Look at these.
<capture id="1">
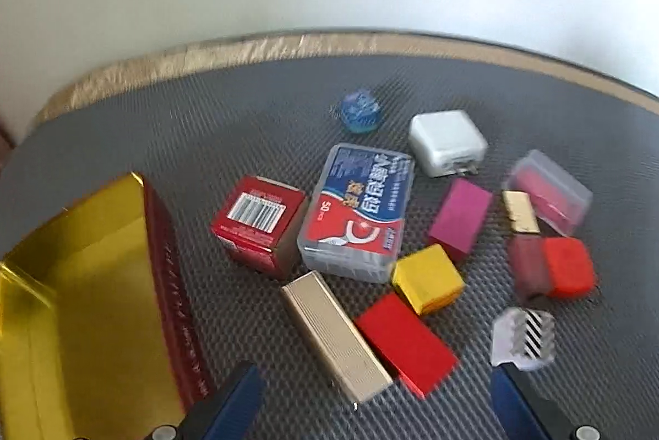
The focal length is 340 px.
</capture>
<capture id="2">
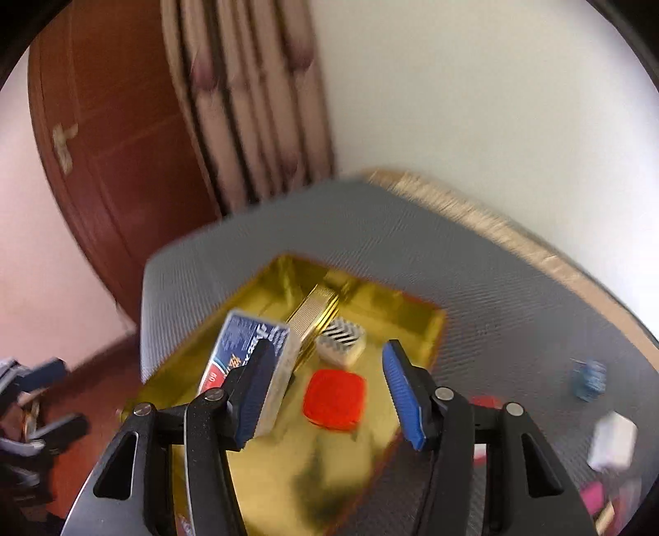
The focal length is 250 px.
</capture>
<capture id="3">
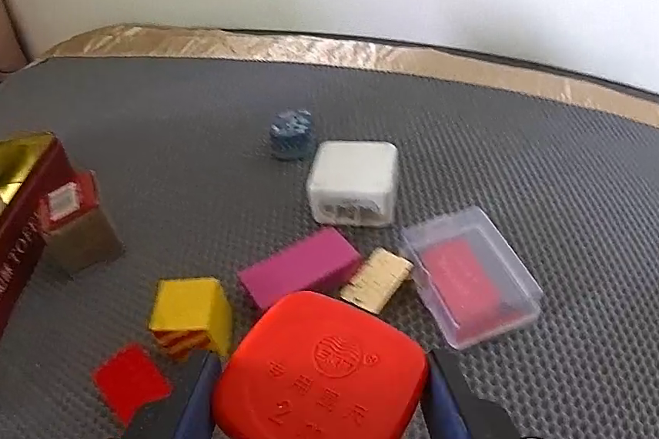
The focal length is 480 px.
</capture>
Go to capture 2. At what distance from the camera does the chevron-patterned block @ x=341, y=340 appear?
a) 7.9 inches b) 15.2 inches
a
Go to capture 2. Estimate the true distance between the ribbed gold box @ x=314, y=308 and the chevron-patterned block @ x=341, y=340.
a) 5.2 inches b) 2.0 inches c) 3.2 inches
b
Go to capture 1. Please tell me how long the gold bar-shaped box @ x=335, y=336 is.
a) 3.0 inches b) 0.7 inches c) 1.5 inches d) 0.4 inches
a
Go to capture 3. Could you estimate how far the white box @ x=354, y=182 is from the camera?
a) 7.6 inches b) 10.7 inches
b
